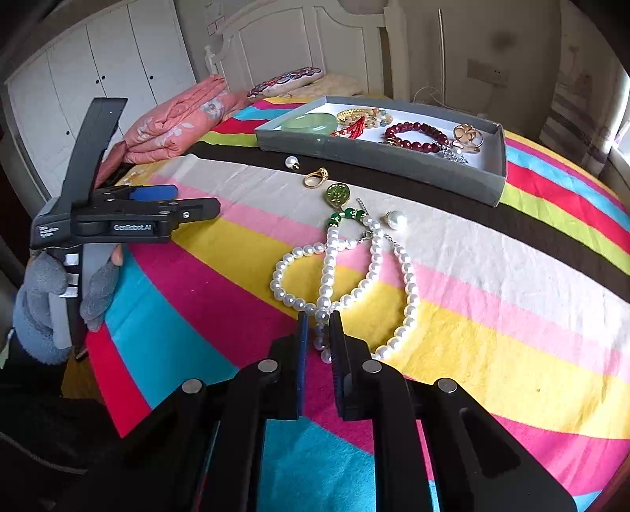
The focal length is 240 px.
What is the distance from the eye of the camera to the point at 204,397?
0.063 metres

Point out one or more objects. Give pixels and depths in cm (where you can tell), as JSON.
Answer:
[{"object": "gold ring", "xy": [316, 178]}, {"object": "grey tray", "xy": [378, 152], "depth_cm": 20.0}, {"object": "dark red bead bracelet", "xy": [417, 136]}, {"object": "green pendant", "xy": [338, 194], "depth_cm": 19.6}, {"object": "loose pearl", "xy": [291, 162], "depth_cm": 24.0}, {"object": "pearl necklace", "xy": [327, 276]}]

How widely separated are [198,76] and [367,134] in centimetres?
228.1

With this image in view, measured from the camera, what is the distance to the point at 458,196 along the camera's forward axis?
0.592 ft

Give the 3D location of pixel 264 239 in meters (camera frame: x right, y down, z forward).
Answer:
(-0.040, -0.016, 0.183)

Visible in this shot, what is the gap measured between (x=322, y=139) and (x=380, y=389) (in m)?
0.228

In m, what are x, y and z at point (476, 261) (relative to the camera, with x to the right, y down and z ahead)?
(0.107, 0.001, 0.138)

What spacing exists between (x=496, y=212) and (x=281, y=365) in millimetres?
201

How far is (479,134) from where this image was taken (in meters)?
0.212

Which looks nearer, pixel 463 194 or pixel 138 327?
pixel 138 327

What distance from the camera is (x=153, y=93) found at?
1.357 metres

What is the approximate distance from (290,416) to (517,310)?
14.2 centimetres

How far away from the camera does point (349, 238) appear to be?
16.9 cm

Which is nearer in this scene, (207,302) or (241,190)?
(207,302)

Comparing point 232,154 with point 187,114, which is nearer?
point 232,154

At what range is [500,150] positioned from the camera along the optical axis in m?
0.192

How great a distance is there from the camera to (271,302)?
0.146 meters

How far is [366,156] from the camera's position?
0.212m
